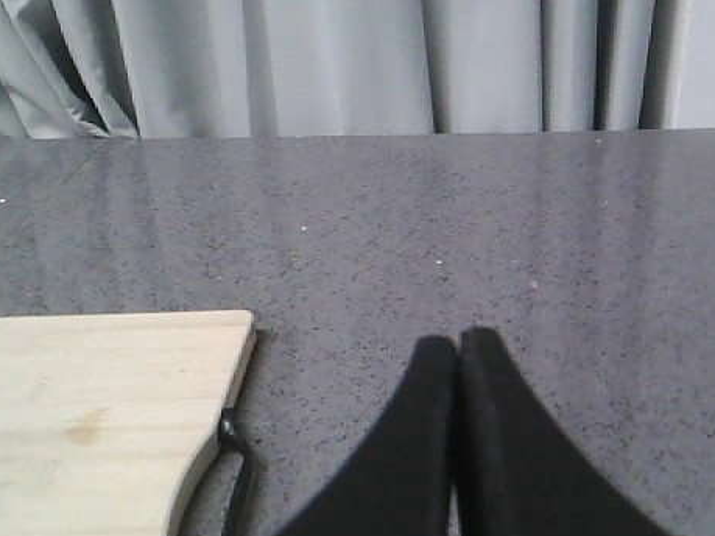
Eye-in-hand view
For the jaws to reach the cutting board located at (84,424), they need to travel 19 cm to the left, 18 cm down and 22 cm forward.
